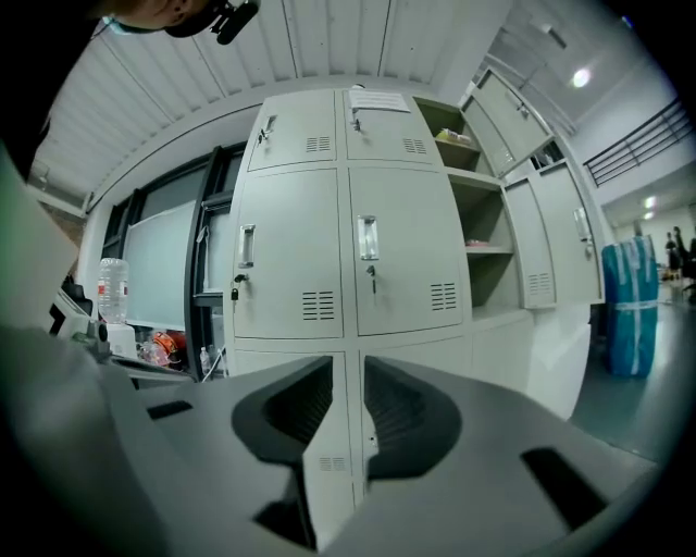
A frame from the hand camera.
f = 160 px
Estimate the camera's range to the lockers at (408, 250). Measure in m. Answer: 0.365 m
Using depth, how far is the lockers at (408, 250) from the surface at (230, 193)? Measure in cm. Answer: 148.5 cm
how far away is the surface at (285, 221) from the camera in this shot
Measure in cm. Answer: 36.9 cm
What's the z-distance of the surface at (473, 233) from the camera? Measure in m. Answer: 0.631 m
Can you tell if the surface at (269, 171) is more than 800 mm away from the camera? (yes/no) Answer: no
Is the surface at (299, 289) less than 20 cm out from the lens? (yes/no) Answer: no
